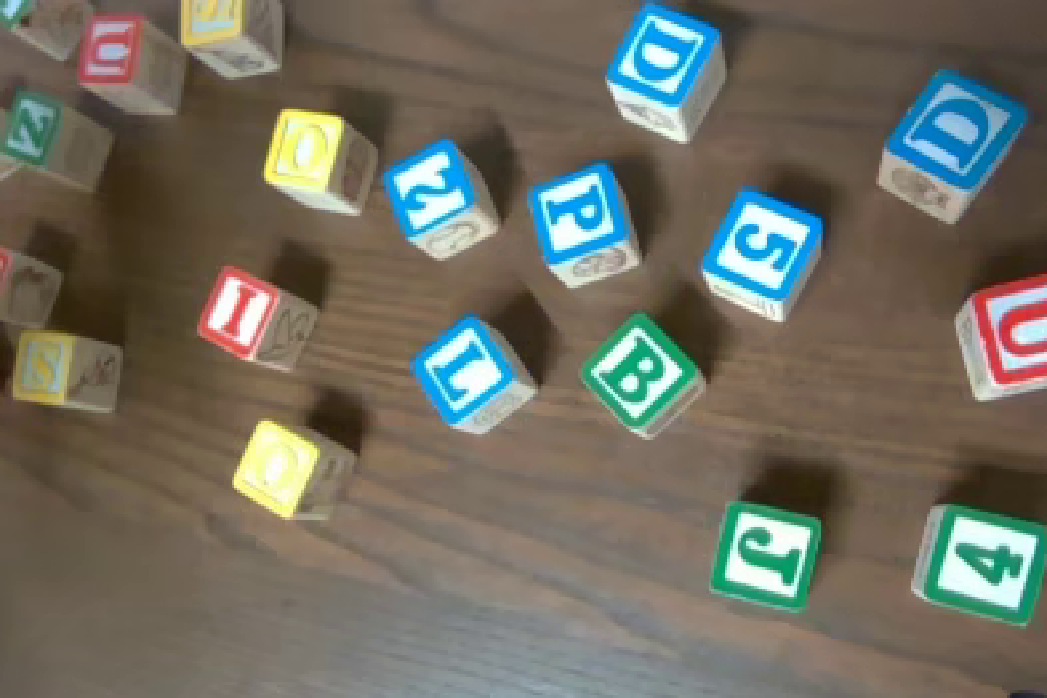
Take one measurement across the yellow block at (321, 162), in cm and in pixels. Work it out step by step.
Physical size ≈ 3.7 cm
Opposite edges: (308, 207), (335, 115)
Apparent size = √((335 - 308)² + (207 - 115)²) = 96 px
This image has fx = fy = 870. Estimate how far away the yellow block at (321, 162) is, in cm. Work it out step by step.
Distance from the camera = focal length · physical size / apparent size = 870 · 3.7 / 96 = 33.5 cm
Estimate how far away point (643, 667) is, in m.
0.315
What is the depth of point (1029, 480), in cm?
28.0
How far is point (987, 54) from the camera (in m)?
0.291
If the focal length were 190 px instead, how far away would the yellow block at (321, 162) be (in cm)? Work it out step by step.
Distance from the camera = focal length · physical size / apparent size = 190 · 3.7 / 96 = 7.3 cm
